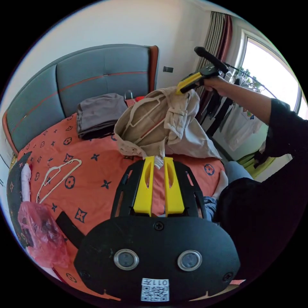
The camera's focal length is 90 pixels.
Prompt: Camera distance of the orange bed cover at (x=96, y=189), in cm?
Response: 39 cm

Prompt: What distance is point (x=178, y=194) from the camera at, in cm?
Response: 7 cm

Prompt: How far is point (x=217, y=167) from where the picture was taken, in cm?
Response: 58 cm

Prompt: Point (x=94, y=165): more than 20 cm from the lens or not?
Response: yes

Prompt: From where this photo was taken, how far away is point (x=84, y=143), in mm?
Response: 523 mm

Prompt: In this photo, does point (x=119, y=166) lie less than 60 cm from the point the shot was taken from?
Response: yes

